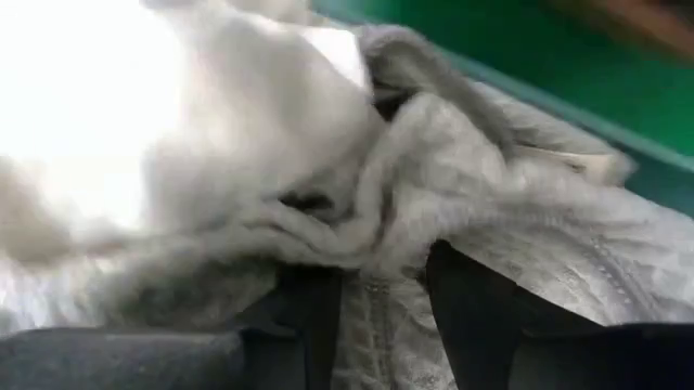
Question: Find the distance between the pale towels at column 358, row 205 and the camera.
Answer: 0.092 m

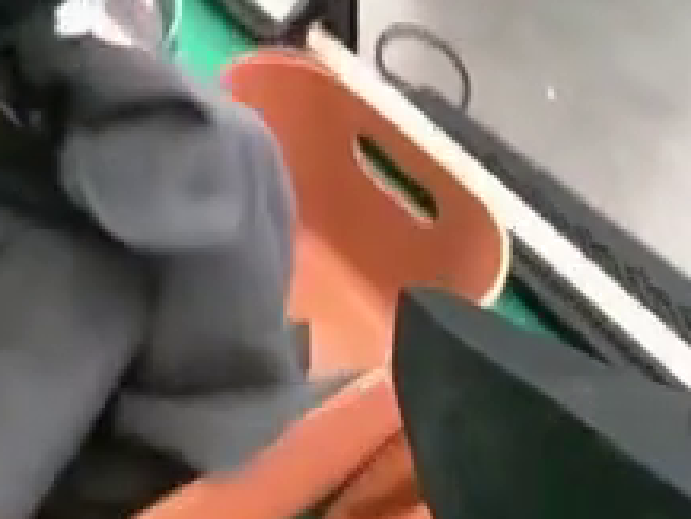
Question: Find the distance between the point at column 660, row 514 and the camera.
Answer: 0.073 m

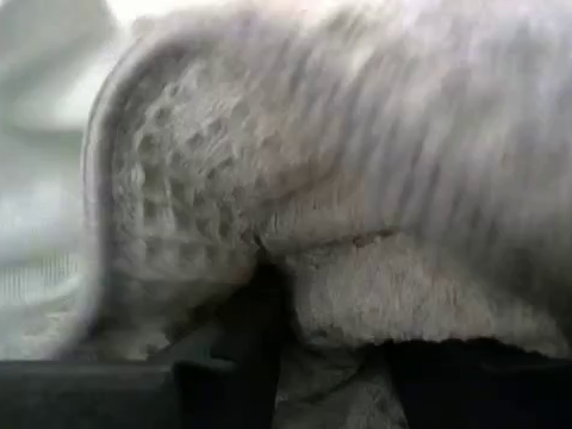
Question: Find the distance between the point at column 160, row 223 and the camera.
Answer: 0.078 m

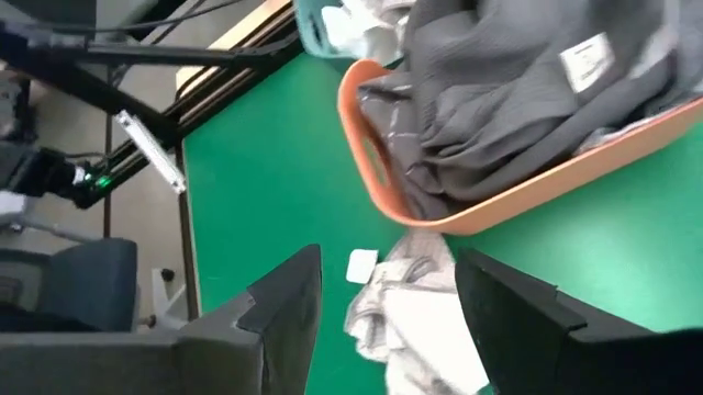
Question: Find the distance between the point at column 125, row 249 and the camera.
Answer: 1.140 m

